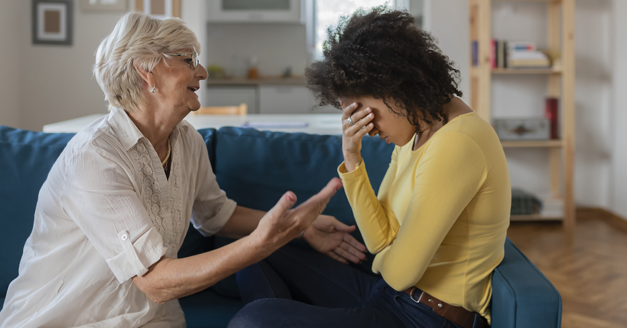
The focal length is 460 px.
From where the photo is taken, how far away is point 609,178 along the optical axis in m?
4.15

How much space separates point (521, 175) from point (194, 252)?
362cm

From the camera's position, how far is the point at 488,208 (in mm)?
1051

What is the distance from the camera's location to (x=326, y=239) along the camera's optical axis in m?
1.52

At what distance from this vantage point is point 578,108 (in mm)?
4176

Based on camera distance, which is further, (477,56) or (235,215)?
(477,56)

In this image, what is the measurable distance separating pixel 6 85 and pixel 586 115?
5415 millimetres

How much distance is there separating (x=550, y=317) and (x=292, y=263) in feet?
2.37

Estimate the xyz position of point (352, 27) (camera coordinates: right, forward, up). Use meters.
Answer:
(0.09, 1.10, 0.32)

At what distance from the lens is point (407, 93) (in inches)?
42.5

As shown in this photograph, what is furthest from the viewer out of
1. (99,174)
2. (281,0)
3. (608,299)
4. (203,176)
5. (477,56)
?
(281,0)

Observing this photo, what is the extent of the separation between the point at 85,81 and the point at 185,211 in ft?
13.5

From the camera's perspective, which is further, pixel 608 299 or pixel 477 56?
pixel 477 56

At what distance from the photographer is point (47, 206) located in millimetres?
1136

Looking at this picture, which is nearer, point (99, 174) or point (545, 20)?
point (99, 174)

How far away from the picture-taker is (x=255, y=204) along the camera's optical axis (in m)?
1.59

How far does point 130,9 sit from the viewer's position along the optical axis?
4.68 m

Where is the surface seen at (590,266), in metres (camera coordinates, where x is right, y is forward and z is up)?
(1.80, 3.02, -0.66)

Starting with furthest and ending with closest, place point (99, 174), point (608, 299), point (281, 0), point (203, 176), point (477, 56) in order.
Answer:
point (281, 0) > point (477, 56) > point (608, 299) > point (203, 176) > point (99, 174)

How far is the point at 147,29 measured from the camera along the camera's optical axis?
1179 millimetres

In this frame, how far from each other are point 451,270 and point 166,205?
743 mm

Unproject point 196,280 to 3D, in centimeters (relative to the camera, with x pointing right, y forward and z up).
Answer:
(-25, 100, -25)

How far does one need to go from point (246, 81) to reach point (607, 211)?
4185 millimetres
